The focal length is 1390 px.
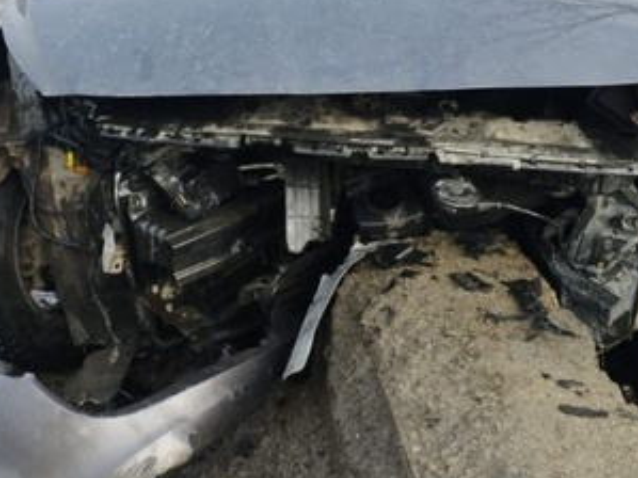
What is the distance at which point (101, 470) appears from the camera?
3055 millimetres

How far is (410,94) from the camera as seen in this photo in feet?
10.1

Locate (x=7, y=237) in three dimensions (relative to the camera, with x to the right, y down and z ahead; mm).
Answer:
(-846, -2, 3740)

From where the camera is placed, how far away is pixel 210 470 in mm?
3362

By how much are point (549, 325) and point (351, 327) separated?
45 centimetres

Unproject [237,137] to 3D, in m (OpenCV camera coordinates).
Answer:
(-0.17, -0.22, 2.94)

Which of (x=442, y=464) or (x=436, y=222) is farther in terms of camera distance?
(x=436, y=222)

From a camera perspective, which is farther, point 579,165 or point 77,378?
point 77,378

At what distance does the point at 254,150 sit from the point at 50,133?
549mm

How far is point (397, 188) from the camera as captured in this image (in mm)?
3276

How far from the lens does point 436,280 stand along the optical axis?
3.30 metres

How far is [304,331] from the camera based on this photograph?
321 centimetres

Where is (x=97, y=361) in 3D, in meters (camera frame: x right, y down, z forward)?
(-0.58, 0.32, 3.61)

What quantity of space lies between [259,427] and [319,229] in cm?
54

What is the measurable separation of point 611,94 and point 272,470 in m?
1.14

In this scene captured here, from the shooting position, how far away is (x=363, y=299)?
10.7ft

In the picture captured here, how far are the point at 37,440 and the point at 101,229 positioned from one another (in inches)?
20.7

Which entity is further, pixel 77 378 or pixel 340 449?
pixel 77 378

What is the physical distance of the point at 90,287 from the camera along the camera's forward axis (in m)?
3.49

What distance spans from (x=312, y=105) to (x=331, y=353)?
599 mm

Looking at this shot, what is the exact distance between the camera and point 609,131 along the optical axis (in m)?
3.02
